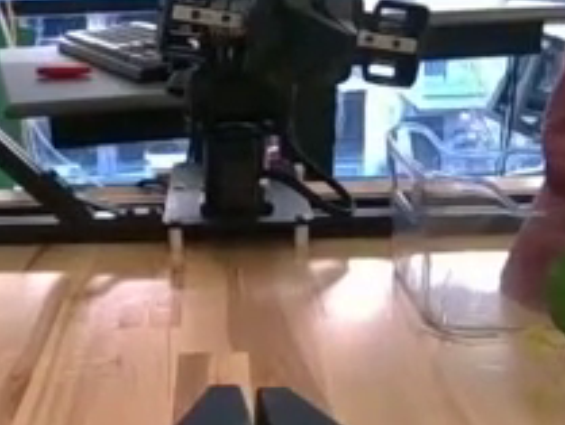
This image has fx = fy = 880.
Operator: From the camera's point of view, is the spot at pixel (41, 407) or the spot at pixel (33, 169) farther away?
Robot: spot at pixel (33, 169)
Operator: distance from camera to the spot at pixel (244, 128)? In cm, please. Number only.
Robot: 75.3
Operator: Give the depth of the spot at pixel (258, 188) relative to the camera. In cm, please. Number only.
Robot: 77.8
Operator: Depth check: which is nearer the camera, the spot at pixel (355, 39) or the spot at pixel (71, 104)?
Robot: spot at pixel (355, 39)
